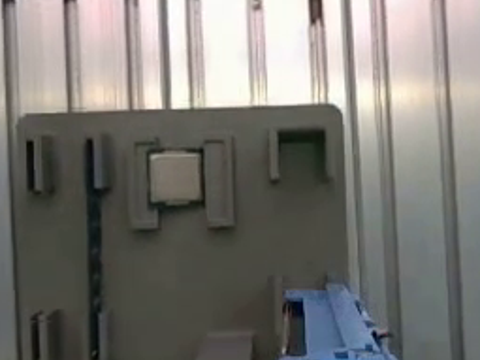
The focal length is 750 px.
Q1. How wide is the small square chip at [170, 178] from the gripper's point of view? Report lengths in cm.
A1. 3.1 cm.

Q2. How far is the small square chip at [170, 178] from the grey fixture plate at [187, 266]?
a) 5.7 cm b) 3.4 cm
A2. a

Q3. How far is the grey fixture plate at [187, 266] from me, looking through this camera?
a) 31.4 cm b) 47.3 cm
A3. b

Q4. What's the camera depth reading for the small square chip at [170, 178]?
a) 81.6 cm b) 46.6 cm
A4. b

